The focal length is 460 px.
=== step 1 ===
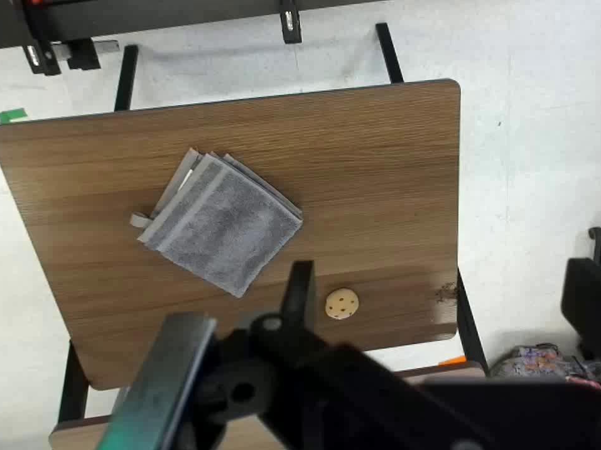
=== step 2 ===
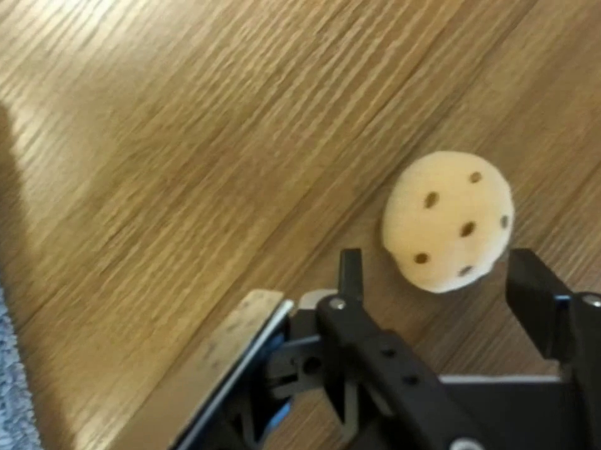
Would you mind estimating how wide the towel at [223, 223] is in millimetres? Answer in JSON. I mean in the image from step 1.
{"answer_mm": 179}
